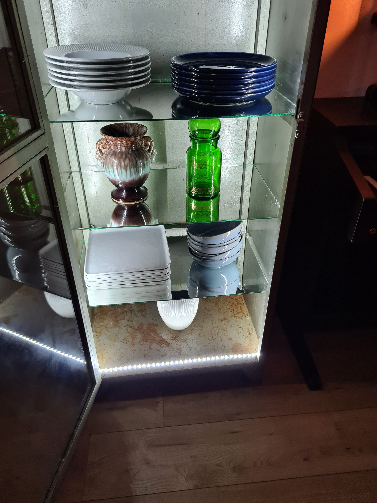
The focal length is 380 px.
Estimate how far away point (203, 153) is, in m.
1.055
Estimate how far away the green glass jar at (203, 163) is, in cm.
110.8
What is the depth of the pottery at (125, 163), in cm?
109.7
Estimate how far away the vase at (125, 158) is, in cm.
109.7
